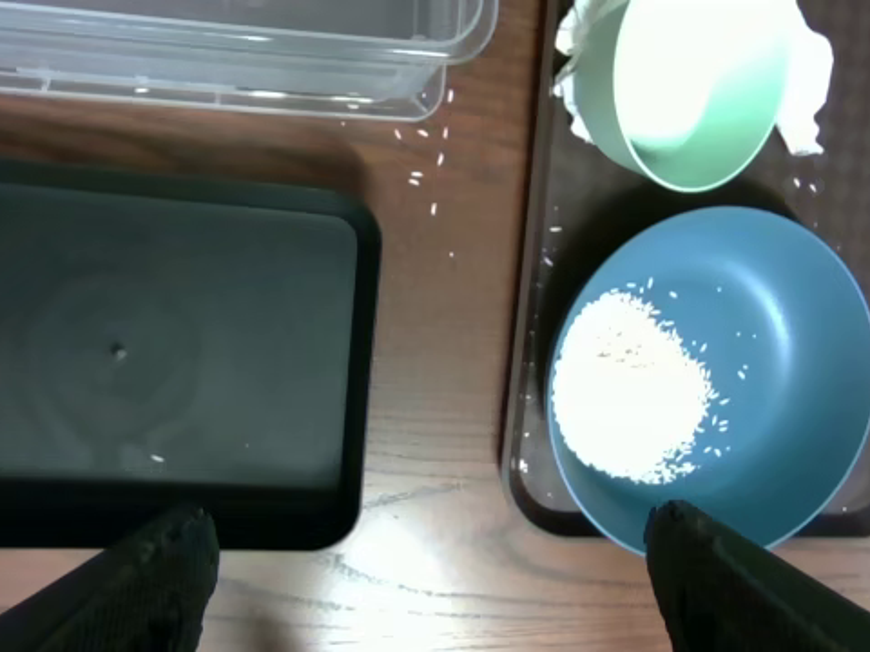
Lining my fingers up with the black tray near (115,325) takes a sideways move of 16.4 centimeters to the left.
